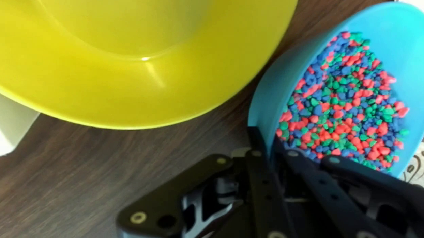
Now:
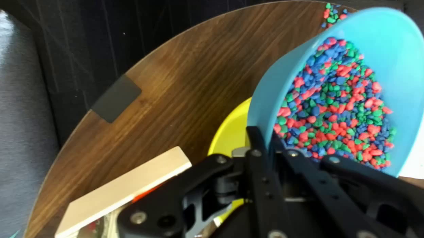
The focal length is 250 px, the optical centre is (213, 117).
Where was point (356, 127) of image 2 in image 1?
moved
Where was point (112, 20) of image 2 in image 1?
out of view
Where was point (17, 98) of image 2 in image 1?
out of view
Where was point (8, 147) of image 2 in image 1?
out of view
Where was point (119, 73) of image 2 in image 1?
out of view
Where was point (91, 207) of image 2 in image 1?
out of view
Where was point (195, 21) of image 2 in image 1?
out of view
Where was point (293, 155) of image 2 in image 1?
on the gripper
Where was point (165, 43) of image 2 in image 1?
out of view
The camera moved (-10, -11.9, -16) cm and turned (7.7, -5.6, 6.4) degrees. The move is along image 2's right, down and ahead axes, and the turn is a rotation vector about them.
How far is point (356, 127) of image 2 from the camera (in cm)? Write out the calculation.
Same point in image 1: it moved, so can't triangulate
Estimated depth ≈ 22.0 cm
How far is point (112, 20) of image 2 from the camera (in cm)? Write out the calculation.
Same point in image 1: out of view, so can't triangulate
Estimated depth ≈ 112.7 cm
